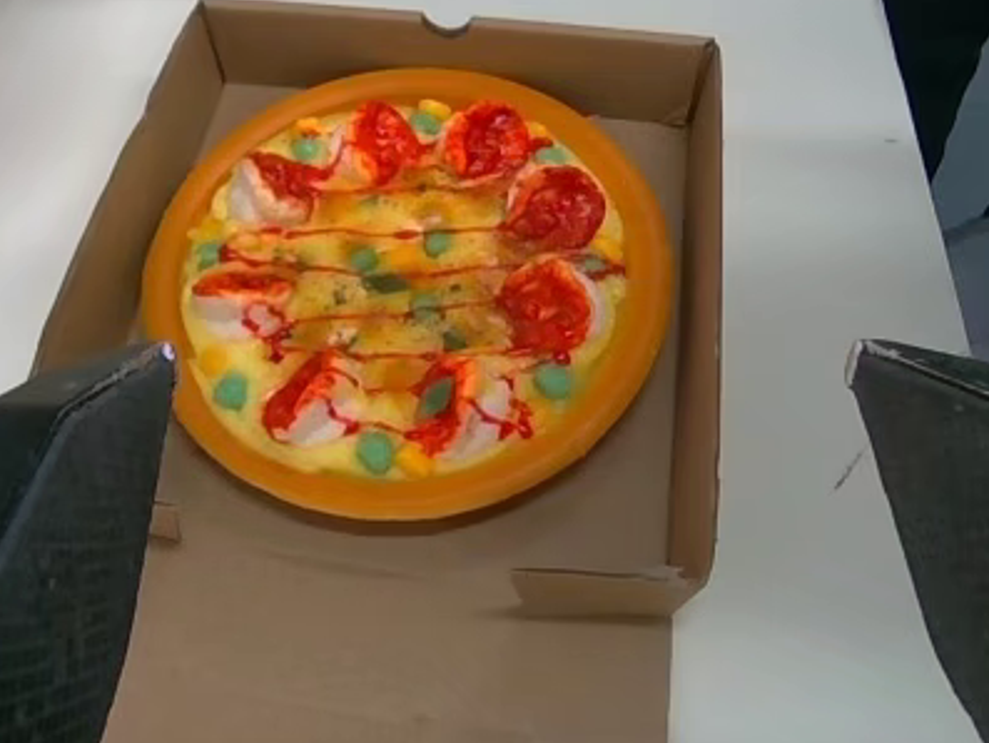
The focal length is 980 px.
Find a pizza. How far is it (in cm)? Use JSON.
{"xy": [404, 290], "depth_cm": 30.2}
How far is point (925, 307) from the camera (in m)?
0.322
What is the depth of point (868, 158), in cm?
35.4
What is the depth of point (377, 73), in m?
0.352
